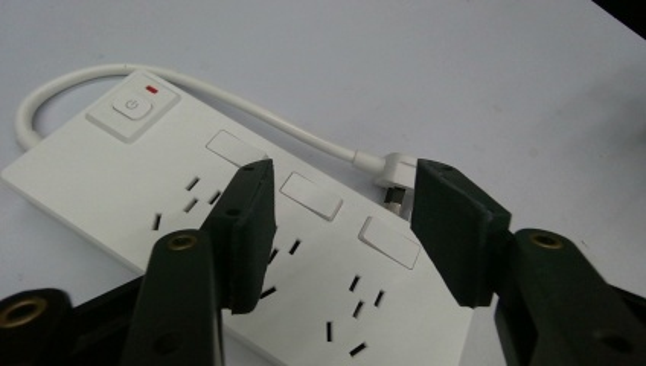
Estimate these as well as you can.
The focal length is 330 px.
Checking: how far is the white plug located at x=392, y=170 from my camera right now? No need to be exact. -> Its depth is about 171 millimetres.
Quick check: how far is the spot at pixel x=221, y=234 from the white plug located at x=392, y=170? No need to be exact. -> Roughly 115 millimetres.
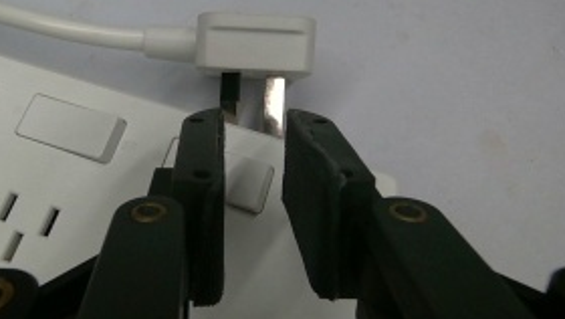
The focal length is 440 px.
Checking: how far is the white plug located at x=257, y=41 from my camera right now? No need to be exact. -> Its depth is about 122 millimetres.
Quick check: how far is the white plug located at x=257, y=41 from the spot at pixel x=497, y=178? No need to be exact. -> Roughly 93 millimetres.
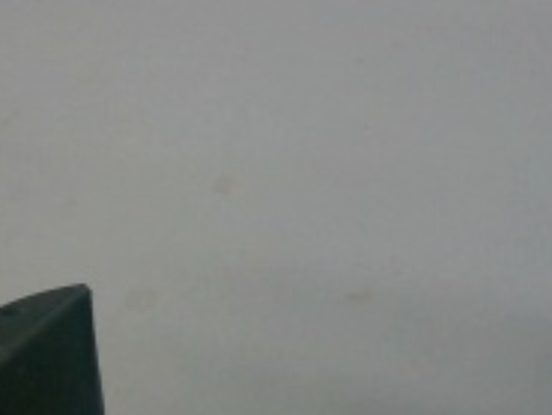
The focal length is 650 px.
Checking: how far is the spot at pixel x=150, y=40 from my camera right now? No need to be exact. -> Its depth is about 260 millimetres.
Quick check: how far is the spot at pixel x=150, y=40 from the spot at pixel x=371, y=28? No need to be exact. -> Roughly 85 millimetres.
